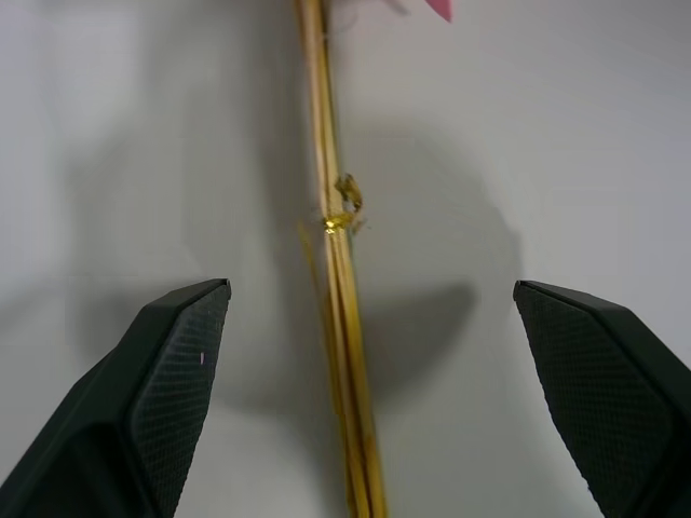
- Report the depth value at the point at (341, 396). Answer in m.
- roughly 0.109 m
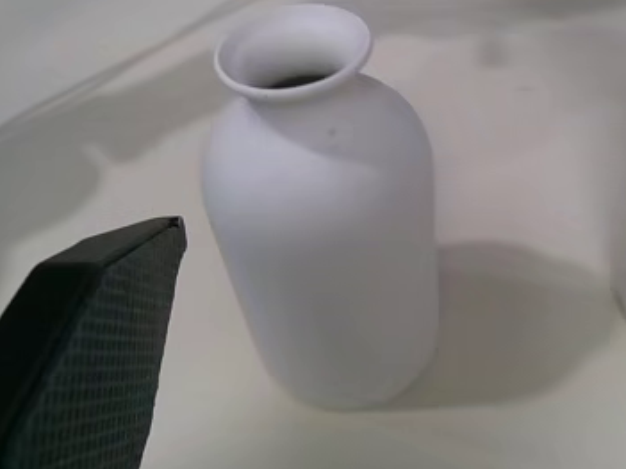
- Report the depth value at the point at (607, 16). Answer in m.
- roughly 0.417 m
